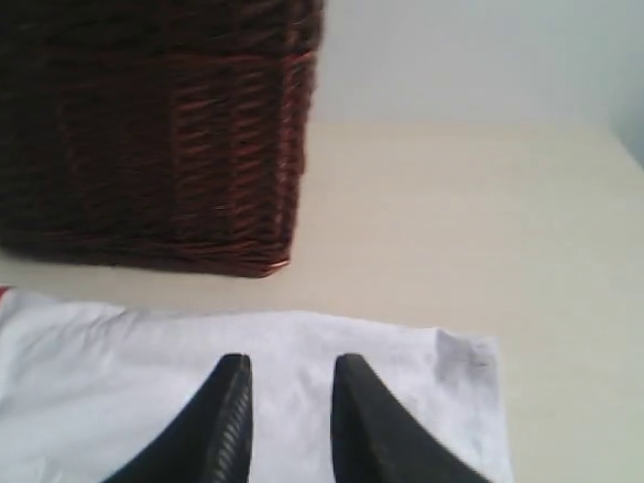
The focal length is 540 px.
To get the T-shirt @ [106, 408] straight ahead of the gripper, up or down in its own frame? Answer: Down
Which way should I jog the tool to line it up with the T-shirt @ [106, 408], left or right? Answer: Left
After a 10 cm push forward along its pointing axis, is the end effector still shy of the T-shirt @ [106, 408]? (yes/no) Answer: Yes
